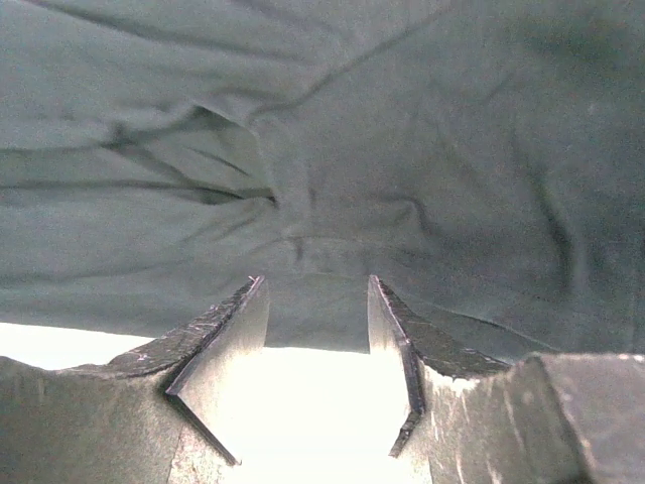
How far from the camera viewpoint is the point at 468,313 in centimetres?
20.4

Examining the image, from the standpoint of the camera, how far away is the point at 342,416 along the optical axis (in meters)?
0.260

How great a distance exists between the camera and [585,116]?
0.552 feet

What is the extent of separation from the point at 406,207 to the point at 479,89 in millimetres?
63

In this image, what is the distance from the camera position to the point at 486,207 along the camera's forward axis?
7.53 inches

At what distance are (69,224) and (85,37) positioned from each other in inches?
4.70

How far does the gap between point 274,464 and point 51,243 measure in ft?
0.737

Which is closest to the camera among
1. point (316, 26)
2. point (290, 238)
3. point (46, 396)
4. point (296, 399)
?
point (46, 396)

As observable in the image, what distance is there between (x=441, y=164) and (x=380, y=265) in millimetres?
61

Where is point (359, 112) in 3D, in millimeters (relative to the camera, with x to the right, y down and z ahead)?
(14, -62, 194)

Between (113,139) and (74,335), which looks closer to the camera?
(113,139)

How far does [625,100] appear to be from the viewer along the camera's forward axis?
162mm

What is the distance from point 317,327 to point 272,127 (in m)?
0.118

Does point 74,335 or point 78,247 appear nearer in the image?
point 78,247

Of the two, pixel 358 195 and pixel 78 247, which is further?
pixel 78 247

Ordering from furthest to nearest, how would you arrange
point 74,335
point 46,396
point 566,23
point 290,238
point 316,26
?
point 74,335, point 290,238, point 316,26, point 566,23, point 46,396

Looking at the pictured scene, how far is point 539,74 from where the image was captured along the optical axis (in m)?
0.168

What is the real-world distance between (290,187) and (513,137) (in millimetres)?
112

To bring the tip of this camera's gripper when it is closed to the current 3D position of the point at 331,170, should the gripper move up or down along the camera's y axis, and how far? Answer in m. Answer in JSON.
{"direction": "up", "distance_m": 0.054}

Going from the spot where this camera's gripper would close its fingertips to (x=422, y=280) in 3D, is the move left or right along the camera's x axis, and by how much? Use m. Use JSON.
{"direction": "right", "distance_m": 0.054}

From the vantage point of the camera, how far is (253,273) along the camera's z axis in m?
0.239

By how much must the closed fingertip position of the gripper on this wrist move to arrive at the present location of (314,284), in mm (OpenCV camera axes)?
(-4, 7, 79)

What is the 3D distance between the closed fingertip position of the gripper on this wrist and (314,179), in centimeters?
8.0

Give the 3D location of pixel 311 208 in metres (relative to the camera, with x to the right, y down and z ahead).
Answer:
(-0.010, -0.017, 0.216)

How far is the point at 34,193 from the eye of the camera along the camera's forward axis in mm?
264

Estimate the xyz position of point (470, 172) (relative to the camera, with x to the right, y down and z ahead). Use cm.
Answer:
(6.7, -3.2, 18.9)

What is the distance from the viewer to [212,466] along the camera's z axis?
0.084 m
